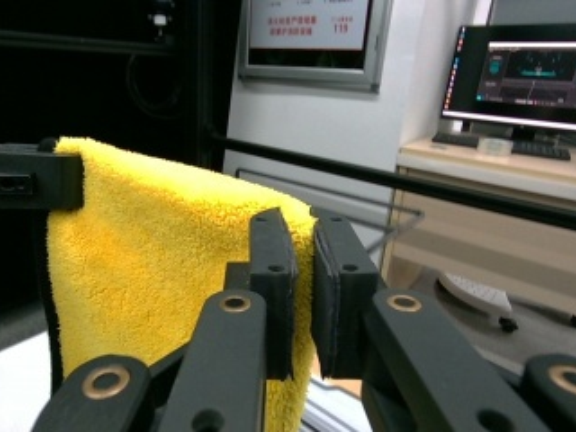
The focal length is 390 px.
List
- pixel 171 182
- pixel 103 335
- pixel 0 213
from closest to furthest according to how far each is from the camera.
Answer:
pixel 171 182 < pixel 103 335 < pixel 0 213

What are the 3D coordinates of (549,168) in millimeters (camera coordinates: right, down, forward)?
(779, -142, 1218)

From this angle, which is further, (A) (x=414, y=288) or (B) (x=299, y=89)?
(A) (x=414, y=288)

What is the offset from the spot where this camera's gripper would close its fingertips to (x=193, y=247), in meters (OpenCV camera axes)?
(-0.033, 0.004, 0.018)

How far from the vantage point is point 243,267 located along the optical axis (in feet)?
0.298

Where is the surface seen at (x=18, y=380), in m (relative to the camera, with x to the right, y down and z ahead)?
(-0.316, 0.194, 0.435)

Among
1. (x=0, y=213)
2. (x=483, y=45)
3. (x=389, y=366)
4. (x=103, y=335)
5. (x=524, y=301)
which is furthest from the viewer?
(x=524, y=301)

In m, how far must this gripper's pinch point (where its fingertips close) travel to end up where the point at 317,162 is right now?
1.151

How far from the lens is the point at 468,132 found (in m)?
1.723

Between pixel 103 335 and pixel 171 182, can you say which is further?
pixel 103 335

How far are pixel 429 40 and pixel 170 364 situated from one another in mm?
1519

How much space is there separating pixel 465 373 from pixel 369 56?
56.65 inches

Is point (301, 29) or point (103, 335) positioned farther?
point (301, 29)

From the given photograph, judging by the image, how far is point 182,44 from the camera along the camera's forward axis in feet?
4.628

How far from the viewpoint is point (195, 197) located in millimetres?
126

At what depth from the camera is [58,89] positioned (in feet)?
3.938

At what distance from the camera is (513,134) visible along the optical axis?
64.02 inches

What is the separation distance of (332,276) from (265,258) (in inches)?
0.54

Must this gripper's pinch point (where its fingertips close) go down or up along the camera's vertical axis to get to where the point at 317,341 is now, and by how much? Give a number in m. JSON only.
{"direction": "down", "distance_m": 0.022}

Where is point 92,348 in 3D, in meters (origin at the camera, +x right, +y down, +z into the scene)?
(-0.088, 0.059, 0.169)

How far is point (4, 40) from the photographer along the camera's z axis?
96.5 centimetres

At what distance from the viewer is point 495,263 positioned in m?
1.349

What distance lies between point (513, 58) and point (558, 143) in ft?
1.202

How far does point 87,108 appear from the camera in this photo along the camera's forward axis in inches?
51.20

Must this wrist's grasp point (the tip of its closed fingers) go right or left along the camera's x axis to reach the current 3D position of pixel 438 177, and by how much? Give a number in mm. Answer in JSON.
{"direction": "right", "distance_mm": 499}

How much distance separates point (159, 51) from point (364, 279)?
149.6 centimetres

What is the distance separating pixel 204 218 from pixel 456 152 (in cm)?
139.1
